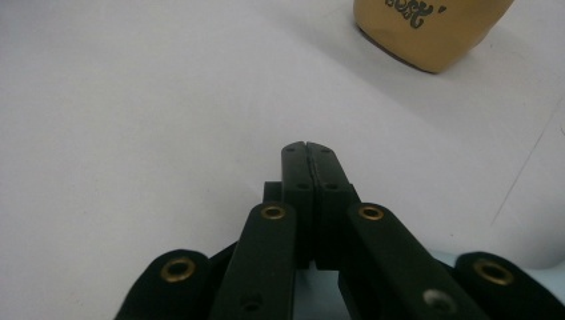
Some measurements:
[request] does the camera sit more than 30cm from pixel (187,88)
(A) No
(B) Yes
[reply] A
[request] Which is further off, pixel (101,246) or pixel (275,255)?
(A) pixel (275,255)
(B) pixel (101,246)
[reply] B
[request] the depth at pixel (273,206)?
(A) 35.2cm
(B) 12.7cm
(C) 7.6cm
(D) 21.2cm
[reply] C
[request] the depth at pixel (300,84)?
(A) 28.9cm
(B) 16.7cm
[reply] B
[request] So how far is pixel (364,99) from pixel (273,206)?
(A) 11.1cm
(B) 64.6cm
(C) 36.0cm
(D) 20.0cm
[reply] A
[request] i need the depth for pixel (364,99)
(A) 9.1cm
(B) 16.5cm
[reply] B
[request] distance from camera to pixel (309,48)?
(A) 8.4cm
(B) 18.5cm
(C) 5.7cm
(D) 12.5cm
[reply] B
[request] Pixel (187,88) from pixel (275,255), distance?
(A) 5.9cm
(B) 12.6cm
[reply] B
